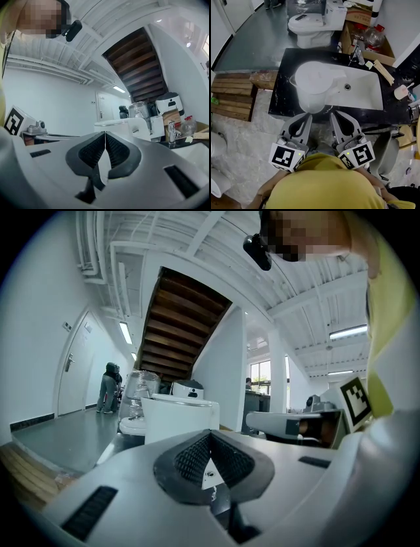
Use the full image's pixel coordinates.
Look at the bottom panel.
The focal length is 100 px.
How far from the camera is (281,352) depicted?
1624mm

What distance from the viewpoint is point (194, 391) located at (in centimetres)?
164.3

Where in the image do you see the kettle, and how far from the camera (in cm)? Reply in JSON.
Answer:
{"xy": [188, 388], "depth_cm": 159.9}

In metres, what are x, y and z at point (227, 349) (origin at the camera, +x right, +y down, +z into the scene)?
(0.309, -0.506, 1.616)

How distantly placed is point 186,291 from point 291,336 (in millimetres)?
2724

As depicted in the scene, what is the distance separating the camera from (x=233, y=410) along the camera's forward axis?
4.090 ft

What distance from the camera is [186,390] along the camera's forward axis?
1.576 m

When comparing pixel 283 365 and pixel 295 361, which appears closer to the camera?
pixel 283 365

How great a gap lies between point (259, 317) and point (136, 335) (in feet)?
11.980

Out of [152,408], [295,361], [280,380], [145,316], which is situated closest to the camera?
[152,408]

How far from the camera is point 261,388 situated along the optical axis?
4057 millimetres

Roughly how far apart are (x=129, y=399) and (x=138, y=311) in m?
2.080

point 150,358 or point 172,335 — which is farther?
point 150,358

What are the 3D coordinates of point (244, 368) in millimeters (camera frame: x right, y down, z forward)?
(474, -158, 1305)

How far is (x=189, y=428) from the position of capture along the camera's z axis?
0.165m

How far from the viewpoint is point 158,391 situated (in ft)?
4.956

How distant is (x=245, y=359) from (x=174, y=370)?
192.6 centimetres

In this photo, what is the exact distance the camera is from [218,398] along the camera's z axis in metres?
1.571
